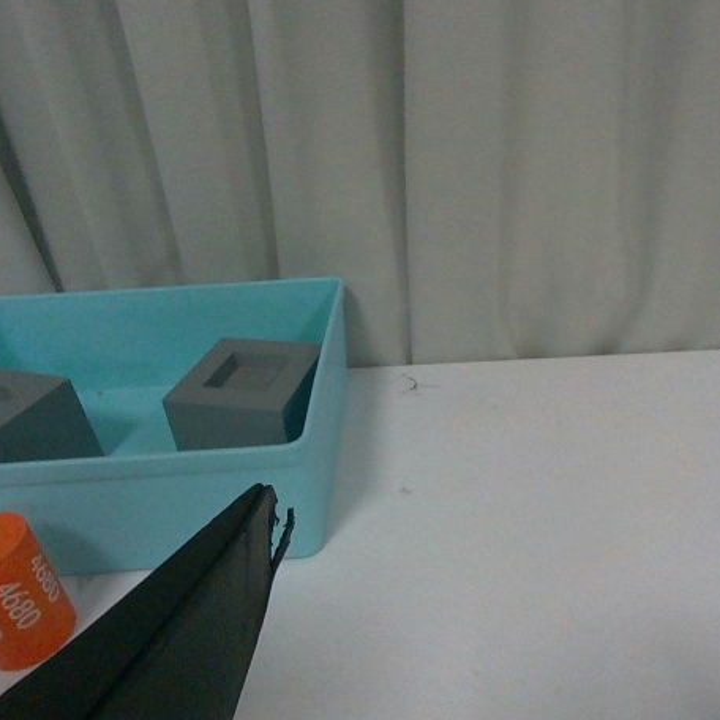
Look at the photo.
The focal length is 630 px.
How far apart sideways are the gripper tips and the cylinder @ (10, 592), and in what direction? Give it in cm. 24.8cm left
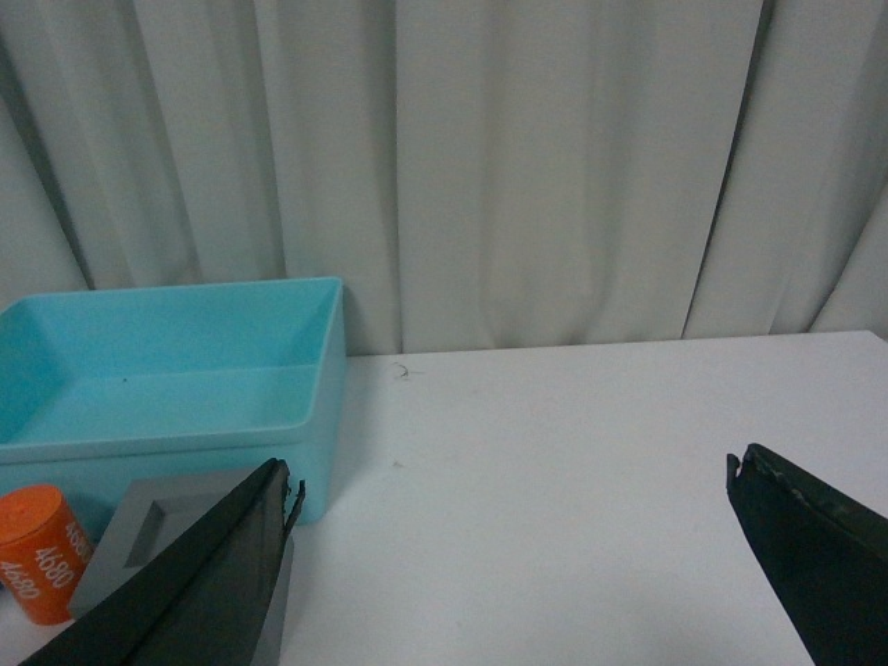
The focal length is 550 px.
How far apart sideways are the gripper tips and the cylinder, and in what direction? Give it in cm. 25.2cm left
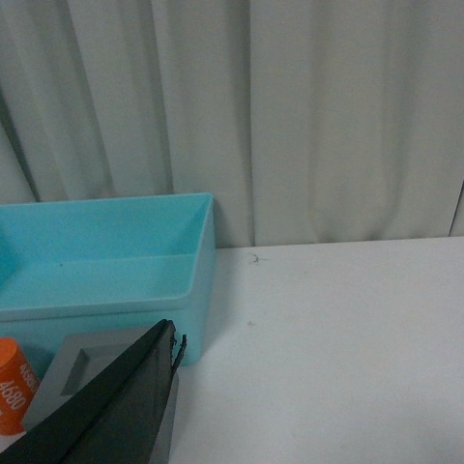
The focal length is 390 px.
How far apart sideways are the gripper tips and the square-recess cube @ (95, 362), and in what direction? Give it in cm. 17.7cm left
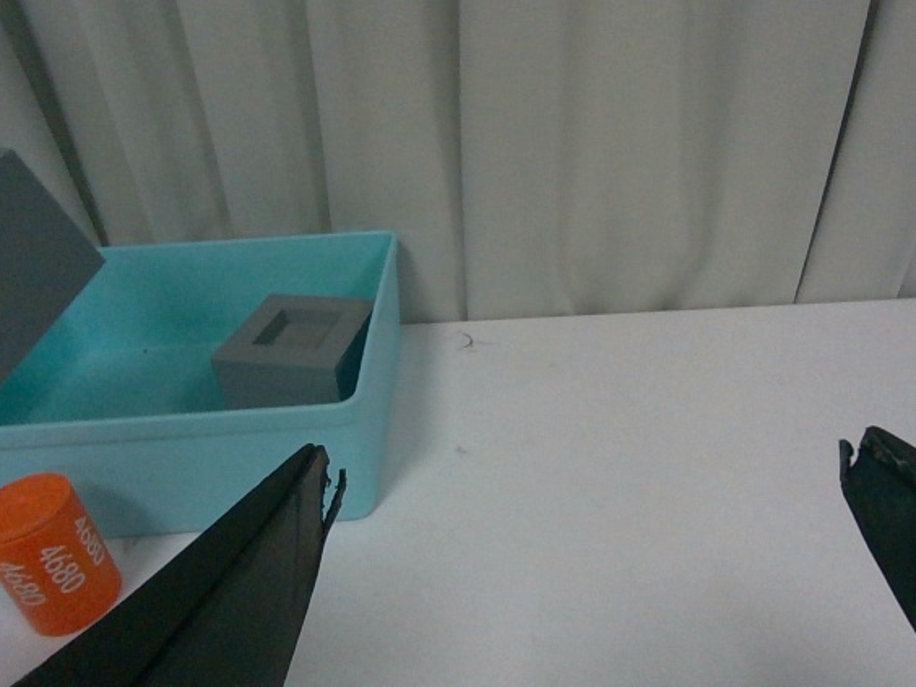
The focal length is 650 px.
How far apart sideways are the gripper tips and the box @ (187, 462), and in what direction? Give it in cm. 19.9cm left
